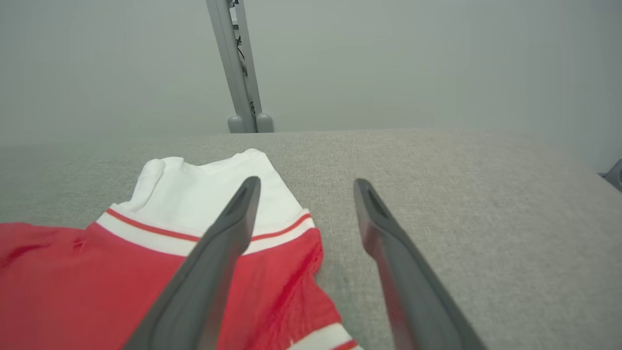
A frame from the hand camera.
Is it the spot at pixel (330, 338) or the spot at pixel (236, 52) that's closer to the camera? spot at pixel (330, 338)
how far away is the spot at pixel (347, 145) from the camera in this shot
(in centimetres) 26.5
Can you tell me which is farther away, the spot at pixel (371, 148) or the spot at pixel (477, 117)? spot at pixel (477, 117)
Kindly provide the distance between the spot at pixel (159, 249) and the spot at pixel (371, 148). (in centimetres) 20.8
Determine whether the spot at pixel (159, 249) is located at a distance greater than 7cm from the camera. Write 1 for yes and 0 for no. 1
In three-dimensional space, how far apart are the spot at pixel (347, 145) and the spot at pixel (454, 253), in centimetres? 14.9
